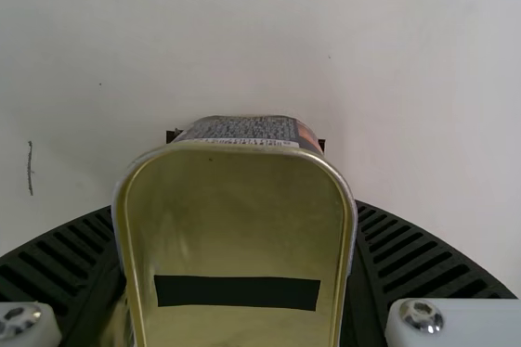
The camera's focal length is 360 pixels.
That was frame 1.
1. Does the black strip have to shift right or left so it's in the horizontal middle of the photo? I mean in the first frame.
Right
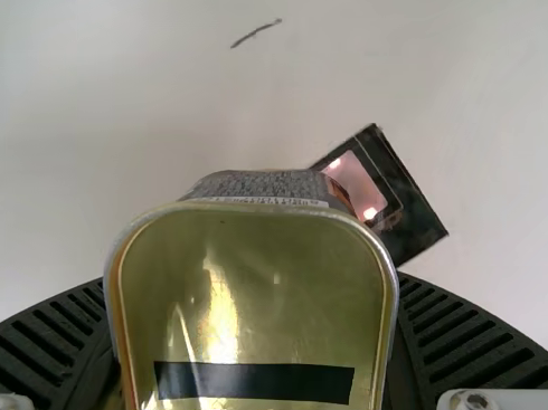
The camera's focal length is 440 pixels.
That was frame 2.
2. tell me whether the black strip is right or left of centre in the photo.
Left
